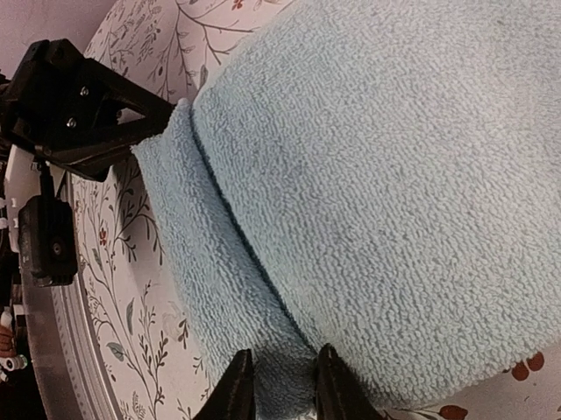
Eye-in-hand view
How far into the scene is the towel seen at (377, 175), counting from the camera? Looks like 9 cm.
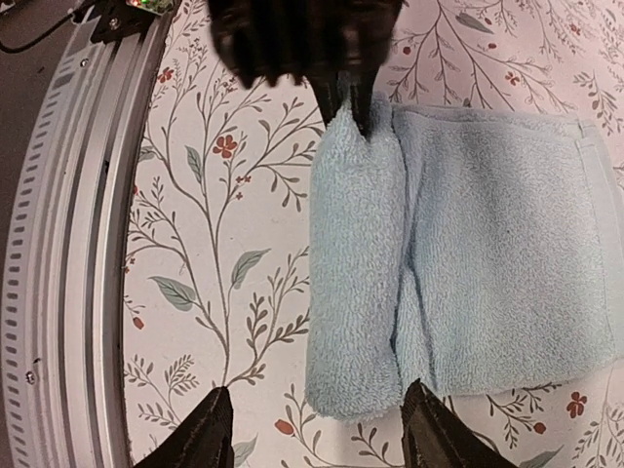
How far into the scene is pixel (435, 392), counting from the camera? Looks like 14 cm.
